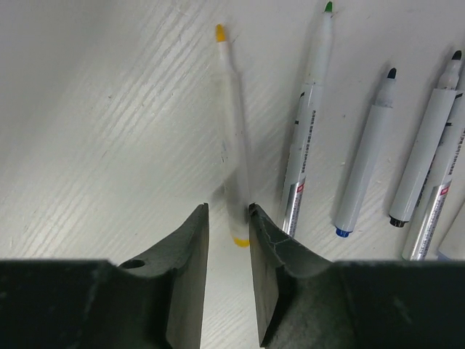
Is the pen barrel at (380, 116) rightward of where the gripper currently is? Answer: Yep.
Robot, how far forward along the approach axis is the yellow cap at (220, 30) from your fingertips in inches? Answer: 1.9
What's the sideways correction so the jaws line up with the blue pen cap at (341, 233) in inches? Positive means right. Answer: 2.4
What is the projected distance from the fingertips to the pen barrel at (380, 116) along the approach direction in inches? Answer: 0.9
